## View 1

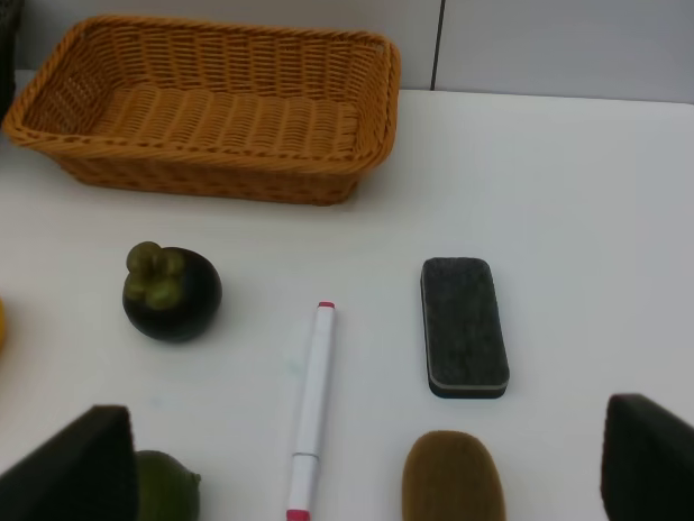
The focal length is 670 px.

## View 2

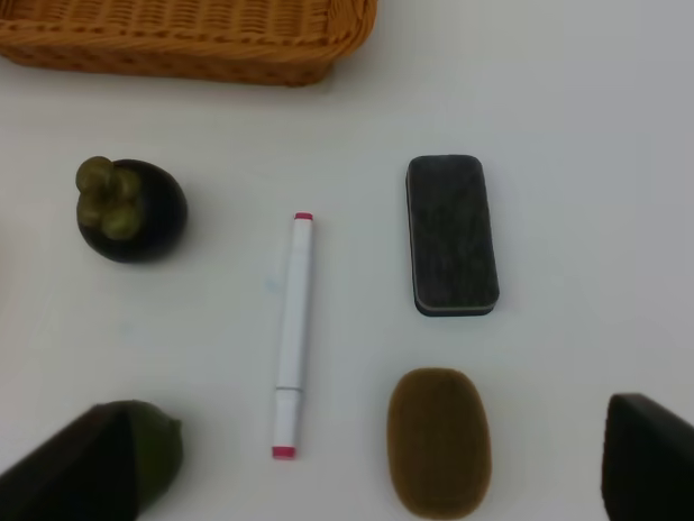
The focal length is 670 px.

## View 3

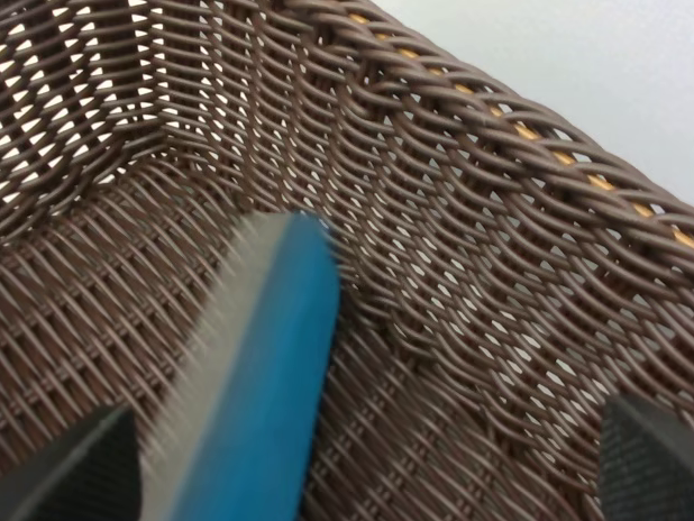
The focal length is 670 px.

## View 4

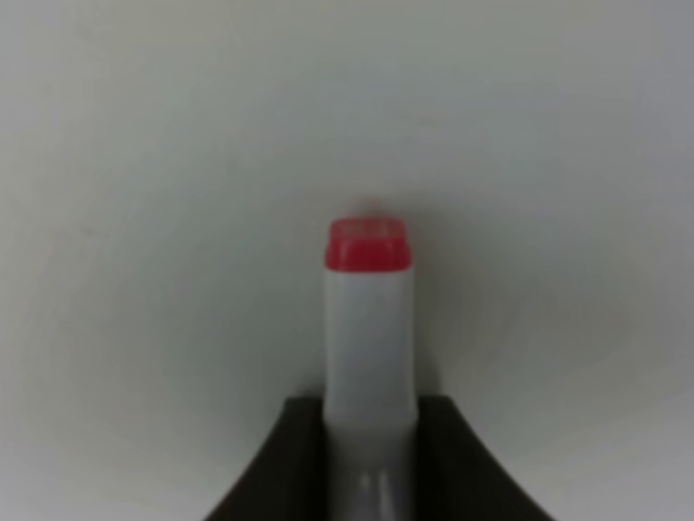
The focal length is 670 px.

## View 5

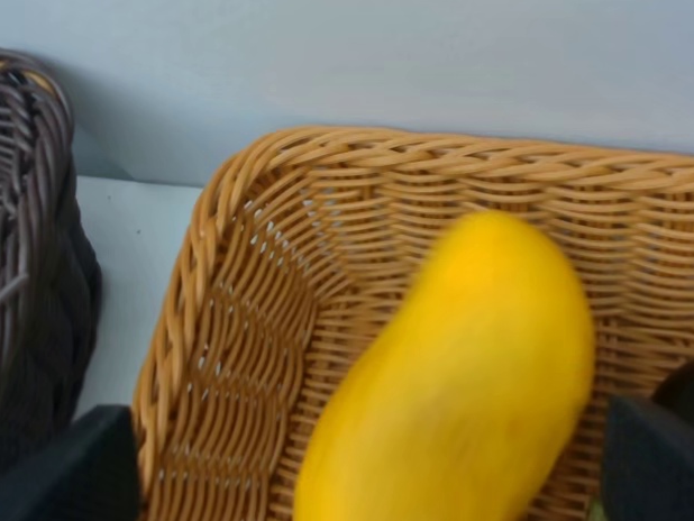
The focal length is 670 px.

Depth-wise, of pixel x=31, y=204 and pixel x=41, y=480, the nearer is pixel x=41, y=480.
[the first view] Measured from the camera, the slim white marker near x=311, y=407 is 41cm away.
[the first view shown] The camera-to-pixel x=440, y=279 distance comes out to 48cm.
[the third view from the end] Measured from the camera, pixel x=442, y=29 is 35cm away.
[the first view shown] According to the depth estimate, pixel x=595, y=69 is 66cm from the camera.
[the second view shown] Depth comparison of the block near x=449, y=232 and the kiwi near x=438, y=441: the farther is the block.
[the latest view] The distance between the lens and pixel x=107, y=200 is 41cm.
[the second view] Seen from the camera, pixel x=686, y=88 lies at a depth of 50cm.
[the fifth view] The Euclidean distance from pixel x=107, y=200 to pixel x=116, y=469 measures 34cm.
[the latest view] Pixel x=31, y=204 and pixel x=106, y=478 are 21cm apart.
